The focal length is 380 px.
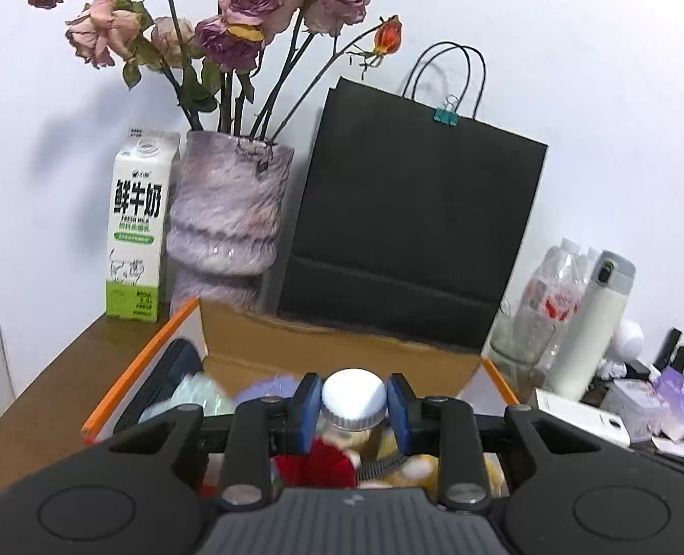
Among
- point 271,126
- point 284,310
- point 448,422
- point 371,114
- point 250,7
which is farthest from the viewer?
point 271,126

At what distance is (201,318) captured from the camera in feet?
1.28

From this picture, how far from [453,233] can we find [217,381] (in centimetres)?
29.9

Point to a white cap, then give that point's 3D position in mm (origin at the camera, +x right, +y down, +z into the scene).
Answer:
[354, 399], at (4, 44, 132)

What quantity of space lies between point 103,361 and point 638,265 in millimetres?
839

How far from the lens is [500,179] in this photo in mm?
392

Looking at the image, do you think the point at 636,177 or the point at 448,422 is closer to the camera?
the point at 448,422

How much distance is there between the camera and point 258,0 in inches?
9.47

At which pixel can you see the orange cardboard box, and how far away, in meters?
(133,378), 0.238 meters

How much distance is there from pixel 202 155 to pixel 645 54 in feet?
2.42

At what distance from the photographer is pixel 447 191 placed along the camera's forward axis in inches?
15.89

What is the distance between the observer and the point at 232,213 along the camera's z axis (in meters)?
0.38

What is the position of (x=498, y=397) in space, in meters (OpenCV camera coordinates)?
(0.159, 0.121, 0.352)

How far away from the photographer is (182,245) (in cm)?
38.8

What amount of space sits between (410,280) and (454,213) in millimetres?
91

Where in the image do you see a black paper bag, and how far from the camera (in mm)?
(405, 223), 411 mm

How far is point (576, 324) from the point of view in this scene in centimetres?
44.6

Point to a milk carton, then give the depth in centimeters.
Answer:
[139,227], 40.2 centimeters

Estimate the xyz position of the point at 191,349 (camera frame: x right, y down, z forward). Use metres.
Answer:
(-0.129, 0.061, 0.305)

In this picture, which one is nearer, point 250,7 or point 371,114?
point 250,7

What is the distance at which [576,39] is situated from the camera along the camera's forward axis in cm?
43.1
